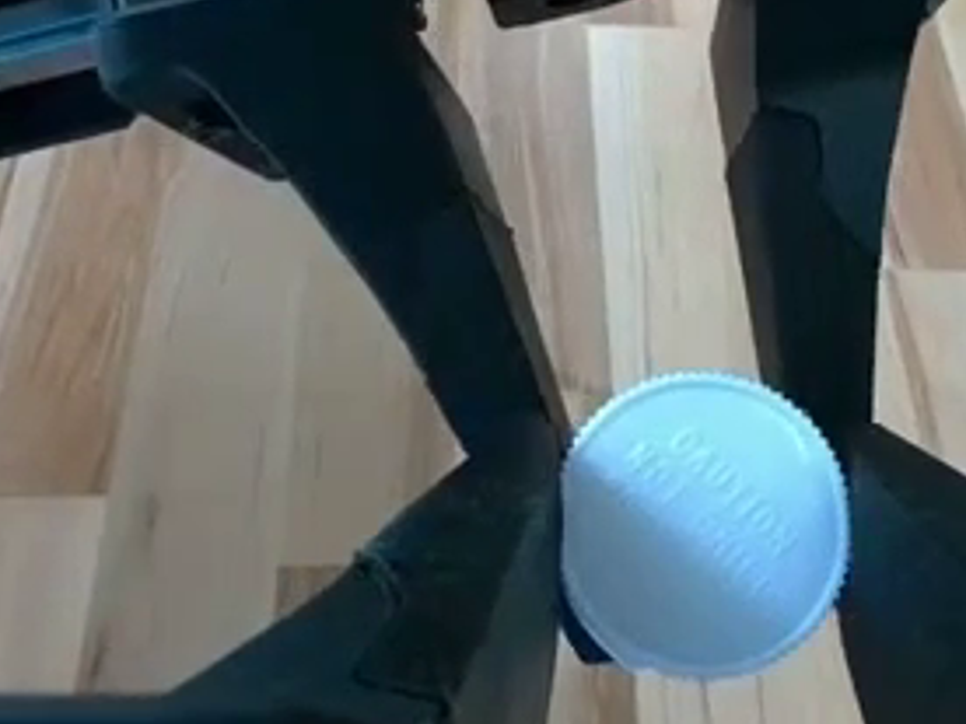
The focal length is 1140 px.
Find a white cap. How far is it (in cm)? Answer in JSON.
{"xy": [701, 526], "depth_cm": 9.6}
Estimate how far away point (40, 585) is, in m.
0.272
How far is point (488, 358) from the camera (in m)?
0.117
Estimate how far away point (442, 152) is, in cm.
11.5
